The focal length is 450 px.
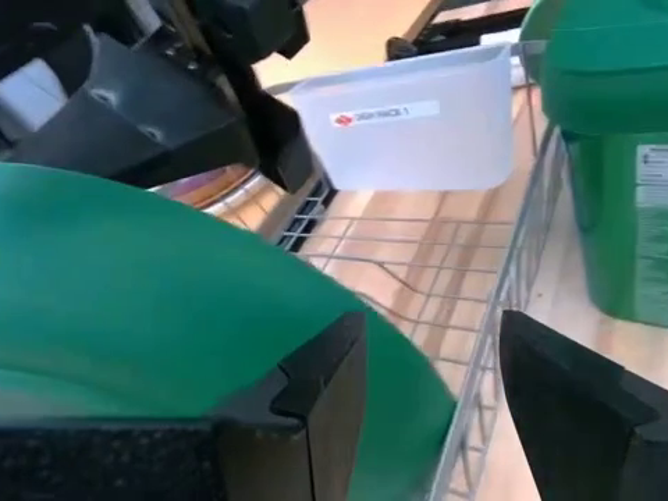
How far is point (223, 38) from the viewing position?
0.474ft

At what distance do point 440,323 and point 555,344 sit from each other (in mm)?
296

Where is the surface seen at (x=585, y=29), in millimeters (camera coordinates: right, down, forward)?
(120, -105, 203)

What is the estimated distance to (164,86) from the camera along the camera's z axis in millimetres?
151

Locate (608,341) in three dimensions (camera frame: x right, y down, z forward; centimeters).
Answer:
(19.4, 6.4, 29.7)

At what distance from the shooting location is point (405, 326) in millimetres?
383

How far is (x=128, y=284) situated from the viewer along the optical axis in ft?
0.36

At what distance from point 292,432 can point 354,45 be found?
1023 millimetres

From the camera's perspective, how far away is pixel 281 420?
5.9 centimetres

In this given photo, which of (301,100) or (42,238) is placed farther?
(301,100)

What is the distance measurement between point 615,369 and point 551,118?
0.584ft

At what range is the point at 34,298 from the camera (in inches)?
4.12

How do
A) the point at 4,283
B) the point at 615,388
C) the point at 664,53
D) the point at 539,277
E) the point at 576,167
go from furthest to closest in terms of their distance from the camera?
the point at 539,277 > the point at 576,167 > the point at 664,53 > the point at 4,283 > the point at 615,388

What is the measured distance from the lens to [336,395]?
0.07m

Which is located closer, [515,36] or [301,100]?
[301,100]

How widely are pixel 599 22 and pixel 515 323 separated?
194 millimetres

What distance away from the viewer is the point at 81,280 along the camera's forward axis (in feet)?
0.35
